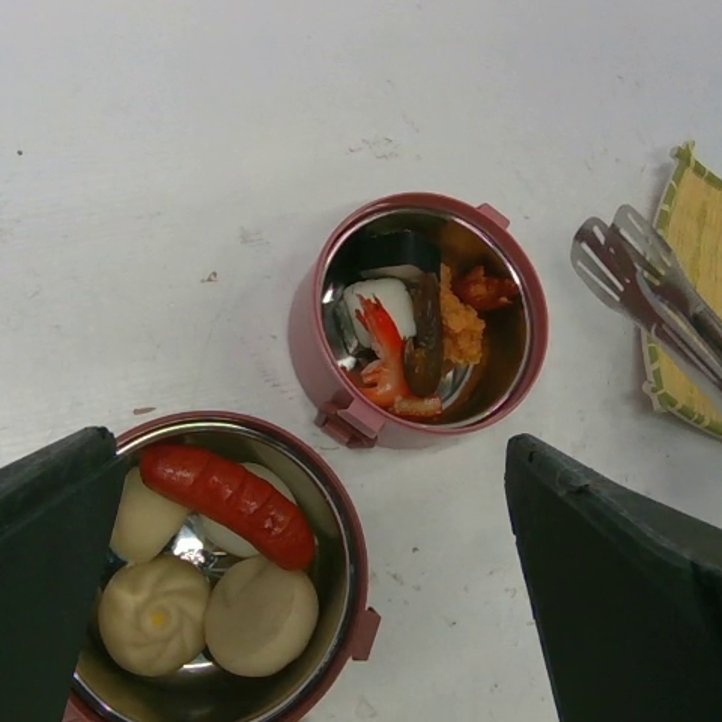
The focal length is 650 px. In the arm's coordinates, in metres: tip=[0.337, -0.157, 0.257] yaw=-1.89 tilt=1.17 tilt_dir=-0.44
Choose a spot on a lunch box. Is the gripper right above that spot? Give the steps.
Lunch box: pixel (470, 229)
Spot straight below the gripper: (226, 495)
Error right in the picture ≈ 0.143 m
Error up in the picture ≈ 0.167 m
Picture right, in the arm's axes = (cos(yaw), sin(yaw)) = (cos(-1.89), sin(-1.89)) = (-0.314, -0.949)
Picture up, in the arm's axes = (-sin(yaw), cos(yaw)) = (0.949, -0.314)
Move = error right × picture right + error up × picture up = 0.143 × (-0.314, -0.949) + 0.167 × (0.949, -0.314) = (0.114, -0.188) m
New position = tip + move = (0.337, -0.157) + (0.114, -0.188) = (0.451, -0.345) m
Length of the move = √(0.114² + (-0.188)²) = 0.220 m
Lined up (within 0.02 m)? 0.220 ≥ 0.02, so no
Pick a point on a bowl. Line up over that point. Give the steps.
Bowl: pixel (200, 692)
Spot straight below the gripper: (226, 495)
Error right in the picture ≈ -0.002 m
Error up in the picture ≈ -0.091 m
Picture right, in the arm's axes = (cos(yaw), sin(yaw)) = (cos(-1.89), sin(-1.89)) = (-0.314, -0.949)
Picture up, in the arm's axes = (-sin(yaw), cos(yaw)) = (0.949, -0.314)
Move = error right × picture right + error up × picture up = -0.002 × (-0.314, -0.949) + (-0.091) × (0.949, -0.314) = (-0.086, 0.030) m
New position = tip + move = (0.337, -0.157) + (-0.086, 0.030) = (0.251, -0.127) m
Length of the move = √((-0.086)² + 0.030²) = 0.091 m
Already lined up (within 0.02 m)? 0.091 ≥ 0.02, so no
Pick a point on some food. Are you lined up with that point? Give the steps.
Food: pixel (262, 608)
Spot straight below the gripper: (226, 495)
Error right in the picture ≈ 0.023 m
Error up in the picture ≈ -0.051 m
Picture right, in the arm's axes = (cos(yaw), sin(yaw)) = (cos(-1.89), sin(-1.89)) = (-0.314, -0.949)
Picture up, in the arm's axes = (-sin(yaw), cos(yaw)) = (0.949, -0.314)
Move = error right × picture right + error up × picture up = 0.023 × (-0.314, -0.949) + (-0.051) × (0.949, -0.314) = (-0.056, -0.006) m
New position = tip + move = (0.337, -0.157) + (-0.056, -0.006) = (0.281, -0.163) m
Length of the move = √((-0.056)² + (-0.006)²) = 0.056 m
Lined up (within 0.02 m)? 0.056 ≥ 0.02, so no
